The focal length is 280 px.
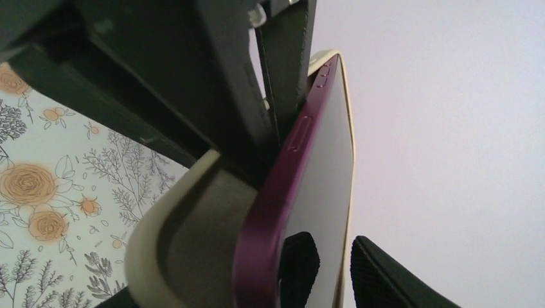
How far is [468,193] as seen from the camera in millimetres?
410

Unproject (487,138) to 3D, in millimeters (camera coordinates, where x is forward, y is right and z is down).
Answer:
(392, 307, -26)

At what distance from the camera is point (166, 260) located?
0.05 meters

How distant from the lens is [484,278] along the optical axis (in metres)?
0.41

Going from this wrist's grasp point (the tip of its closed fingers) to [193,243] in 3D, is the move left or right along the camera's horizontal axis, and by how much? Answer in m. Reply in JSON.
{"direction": "left", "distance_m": 0.019}

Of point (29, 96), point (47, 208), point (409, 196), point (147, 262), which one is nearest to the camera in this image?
point (147, 262)

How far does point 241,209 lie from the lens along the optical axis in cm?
7.4

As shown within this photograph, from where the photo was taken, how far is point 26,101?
27.0 centimetres

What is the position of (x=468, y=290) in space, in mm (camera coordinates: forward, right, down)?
(422, 302, 207)

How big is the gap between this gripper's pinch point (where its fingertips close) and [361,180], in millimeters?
421

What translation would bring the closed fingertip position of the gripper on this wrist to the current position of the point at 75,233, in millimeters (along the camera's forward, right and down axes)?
(169, -194, 40)

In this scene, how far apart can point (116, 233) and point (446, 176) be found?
0.46 m

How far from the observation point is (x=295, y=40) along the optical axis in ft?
0.27

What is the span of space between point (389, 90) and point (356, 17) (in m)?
0.14

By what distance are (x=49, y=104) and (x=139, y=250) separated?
323 mm

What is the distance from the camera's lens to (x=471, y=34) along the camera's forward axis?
0.39 metres

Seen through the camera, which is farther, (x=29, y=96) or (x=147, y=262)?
(x=29, y=96)

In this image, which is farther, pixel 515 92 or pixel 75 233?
pixel 515 92

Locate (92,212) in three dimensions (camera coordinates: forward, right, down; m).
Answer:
(0.283, -0.187, 0.058)

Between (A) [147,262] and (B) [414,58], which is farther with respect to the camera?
(B) [414,58]

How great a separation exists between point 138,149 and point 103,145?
0.04 m

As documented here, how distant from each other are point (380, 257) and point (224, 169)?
0.05m

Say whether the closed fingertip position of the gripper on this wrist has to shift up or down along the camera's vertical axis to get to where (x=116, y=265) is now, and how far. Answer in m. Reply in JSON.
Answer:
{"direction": "down", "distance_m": 0.079}

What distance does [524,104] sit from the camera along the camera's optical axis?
1.217 ft

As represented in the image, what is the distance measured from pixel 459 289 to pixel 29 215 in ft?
1.85

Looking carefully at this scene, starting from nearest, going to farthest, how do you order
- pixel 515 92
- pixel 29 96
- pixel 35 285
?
pixel 35 285
pixel 29 96
pixel 515 92

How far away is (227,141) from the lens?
63 millimetres
